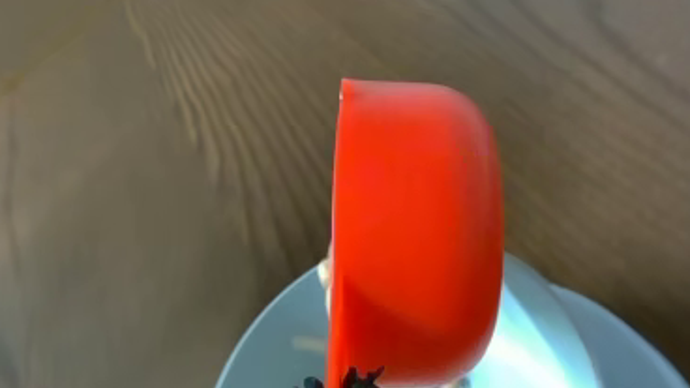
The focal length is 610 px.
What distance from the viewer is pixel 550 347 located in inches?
6.68

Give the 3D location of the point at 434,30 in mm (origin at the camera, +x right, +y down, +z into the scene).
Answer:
(58, -106, 407)

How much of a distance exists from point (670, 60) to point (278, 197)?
22.3cm

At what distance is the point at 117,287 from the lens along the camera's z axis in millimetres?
406

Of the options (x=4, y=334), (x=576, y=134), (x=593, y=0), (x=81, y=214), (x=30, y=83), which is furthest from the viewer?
(x=30, y=83)

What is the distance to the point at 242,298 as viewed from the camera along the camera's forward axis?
0.340m

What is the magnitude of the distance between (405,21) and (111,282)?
27.3 cm

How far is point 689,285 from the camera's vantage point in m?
0.230

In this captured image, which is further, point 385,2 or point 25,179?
point 25,179

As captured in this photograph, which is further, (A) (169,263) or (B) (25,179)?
(B) (25,179)

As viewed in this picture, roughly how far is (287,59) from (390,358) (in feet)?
1.311

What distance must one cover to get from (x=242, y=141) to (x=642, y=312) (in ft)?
0.949

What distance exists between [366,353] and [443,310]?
0.049 feet

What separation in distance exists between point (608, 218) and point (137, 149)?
0.383 meters

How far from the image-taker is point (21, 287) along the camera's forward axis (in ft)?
1.538

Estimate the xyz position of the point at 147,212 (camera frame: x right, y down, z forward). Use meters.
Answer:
(-0.147, 0.014, 0.445)

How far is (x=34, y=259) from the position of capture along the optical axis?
0.486 m

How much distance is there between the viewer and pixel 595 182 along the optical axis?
27.7 cm

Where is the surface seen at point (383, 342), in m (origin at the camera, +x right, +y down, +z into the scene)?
(0.006, 0.025, 0.103)

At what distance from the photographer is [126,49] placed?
2.187 ft

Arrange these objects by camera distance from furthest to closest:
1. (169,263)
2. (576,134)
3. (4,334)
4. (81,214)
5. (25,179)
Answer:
(25,179), (81,214), (4,334), (169,263), (576,134)

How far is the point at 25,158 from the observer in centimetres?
62.7
